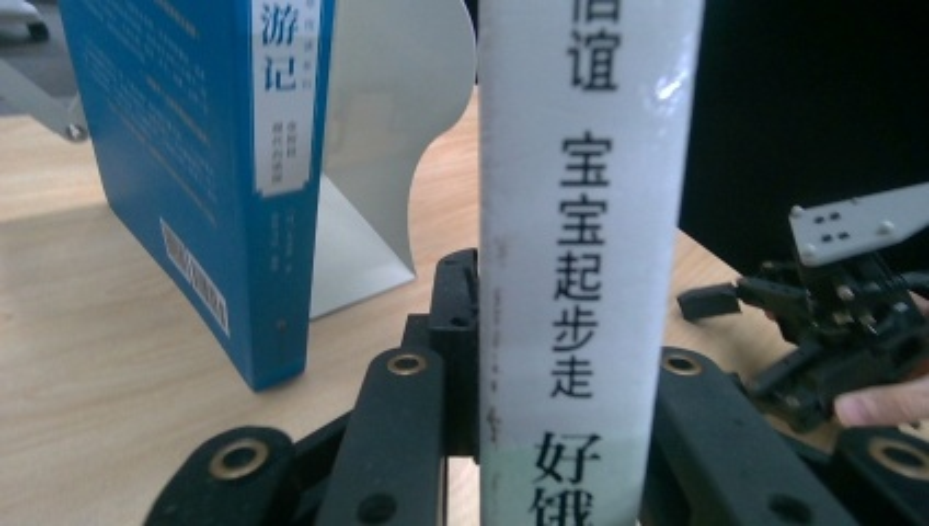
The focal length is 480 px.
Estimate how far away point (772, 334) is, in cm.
39.3
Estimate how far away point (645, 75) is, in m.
0.045
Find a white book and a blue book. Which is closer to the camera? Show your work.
White book: at (588, 60), depth ≈ 4.5 cm
Blue book: at (202, 71), depth ≈ 14.3 cm
Comparison: 4.5 < 14.3
Answer: white book
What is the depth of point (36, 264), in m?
0.251
